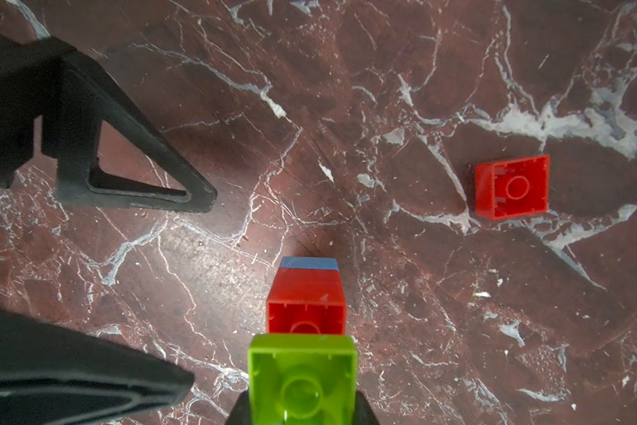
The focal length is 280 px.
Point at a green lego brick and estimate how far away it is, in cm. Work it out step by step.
Pixel: (302, 368)
Edges: (252, 416), (352, 416)
Apparent span = 352 - 252 = 100 px
Actual span: about 3.0 cm
Distance from the camera = focal length * actual span / apparent span = 280 * 3.0 / 100 = 8.4 cm
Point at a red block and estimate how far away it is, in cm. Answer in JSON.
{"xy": [510, 182], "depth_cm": 17.1}
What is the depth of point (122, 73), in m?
0.19
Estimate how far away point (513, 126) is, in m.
0.18
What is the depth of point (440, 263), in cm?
20.5
